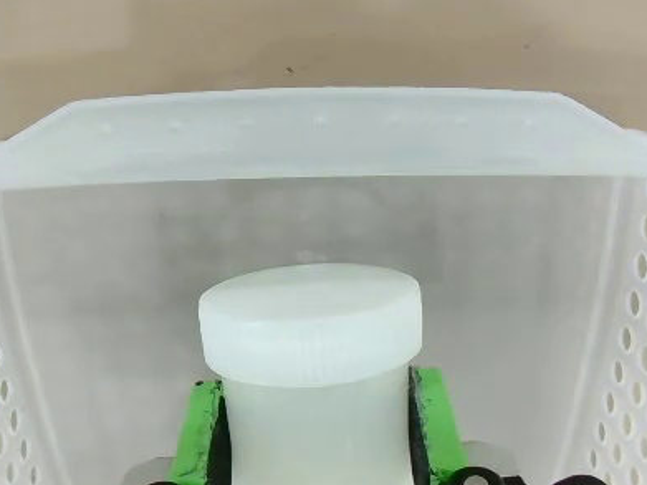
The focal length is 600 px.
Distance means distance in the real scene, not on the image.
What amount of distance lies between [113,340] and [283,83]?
3.62 inches

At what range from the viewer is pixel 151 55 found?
147 mm

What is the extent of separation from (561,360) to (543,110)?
128 mm

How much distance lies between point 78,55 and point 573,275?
0.16 metres

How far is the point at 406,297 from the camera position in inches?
5.21

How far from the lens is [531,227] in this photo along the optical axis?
0.17 metres

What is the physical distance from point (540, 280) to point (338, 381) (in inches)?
3.30

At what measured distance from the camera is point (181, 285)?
0.556 feet

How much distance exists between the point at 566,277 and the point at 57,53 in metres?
0.16

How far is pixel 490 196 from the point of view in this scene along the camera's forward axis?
0.543 feet

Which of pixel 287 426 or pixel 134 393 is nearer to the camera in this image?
pixel 287 426

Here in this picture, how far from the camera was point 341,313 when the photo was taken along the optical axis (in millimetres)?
123

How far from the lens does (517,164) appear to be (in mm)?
86

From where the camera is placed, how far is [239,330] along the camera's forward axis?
0.12 meters

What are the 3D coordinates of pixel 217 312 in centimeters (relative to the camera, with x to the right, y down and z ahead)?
(-2.3, 1.5, 13.1)

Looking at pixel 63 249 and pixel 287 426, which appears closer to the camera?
pixel 287 426

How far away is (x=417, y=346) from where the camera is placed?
0.14 metres

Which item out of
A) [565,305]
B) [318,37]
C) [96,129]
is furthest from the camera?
[565,305]

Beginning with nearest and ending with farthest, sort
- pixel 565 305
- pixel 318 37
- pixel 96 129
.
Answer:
pixel 96 129, pixel 318 37, pixel 565 305

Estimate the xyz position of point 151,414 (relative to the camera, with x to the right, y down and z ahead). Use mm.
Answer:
(-56, 56, 185)

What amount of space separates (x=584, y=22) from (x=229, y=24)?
0.10 metres

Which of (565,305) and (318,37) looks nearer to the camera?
(318,37)

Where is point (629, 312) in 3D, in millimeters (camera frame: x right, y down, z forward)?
(95, 21, 169)
